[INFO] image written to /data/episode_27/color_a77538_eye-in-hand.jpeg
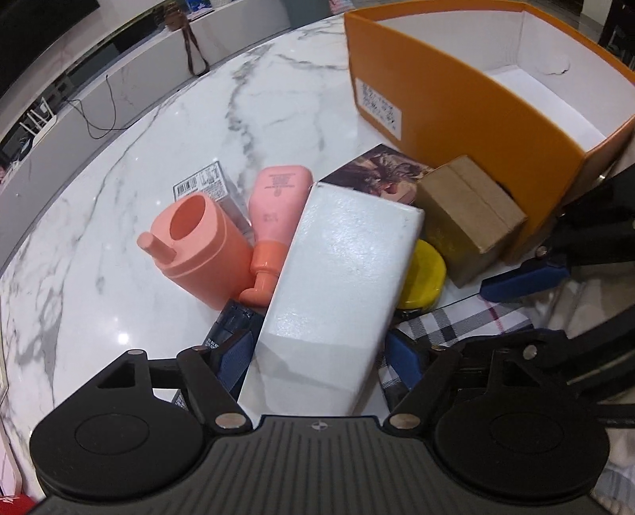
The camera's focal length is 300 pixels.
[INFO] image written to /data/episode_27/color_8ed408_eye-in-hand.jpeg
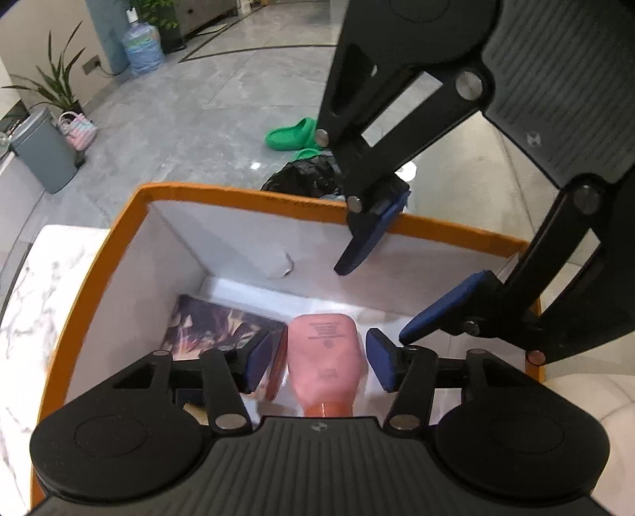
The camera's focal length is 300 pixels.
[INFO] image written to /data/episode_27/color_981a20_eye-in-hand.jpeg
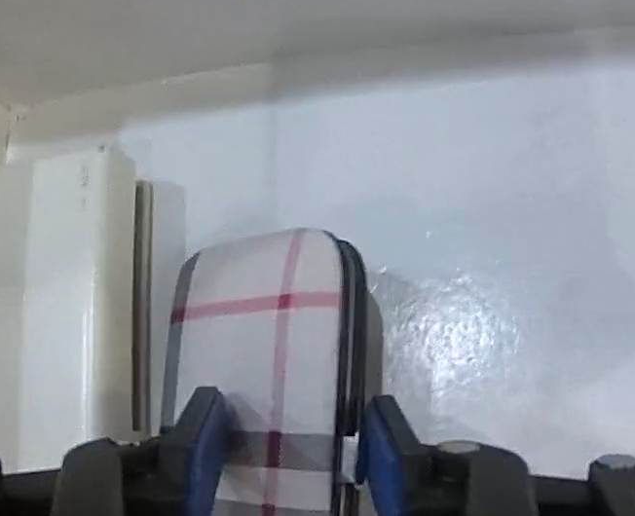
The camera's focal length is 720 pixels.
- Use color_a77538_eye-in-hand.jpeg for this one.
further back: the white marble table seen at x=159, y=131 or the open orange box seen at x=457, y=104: the white marble table
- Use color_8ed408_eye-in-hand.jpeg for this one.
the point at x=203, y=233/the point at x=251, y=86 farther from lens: the point at x=251, y=86
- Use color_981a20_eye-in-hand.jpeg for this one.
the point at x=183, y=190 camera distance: 8.5 inches
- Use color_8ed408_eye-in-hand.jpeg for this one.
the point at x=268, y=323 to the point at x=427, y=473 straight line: 6.1 inches
